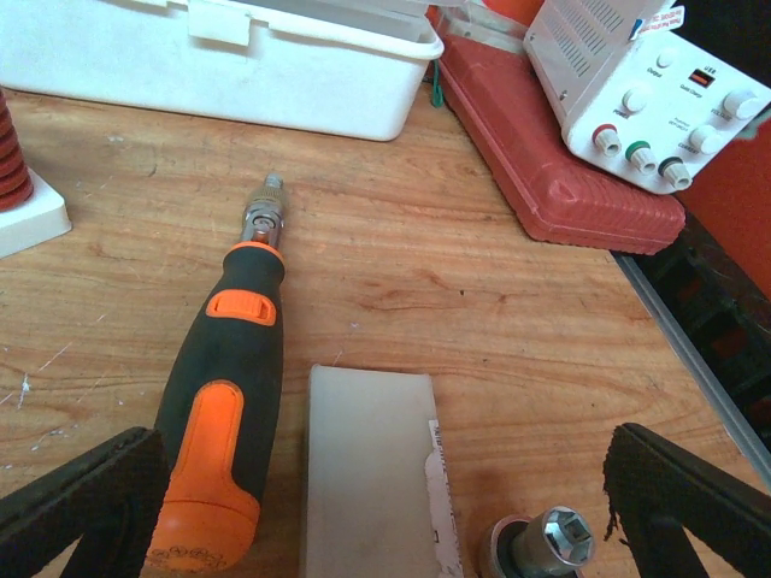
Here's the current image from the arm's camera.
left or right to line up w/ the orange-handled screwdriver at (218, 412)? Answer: Left
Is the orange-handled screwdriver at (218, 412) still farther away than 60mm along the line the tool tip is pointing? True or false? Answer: False
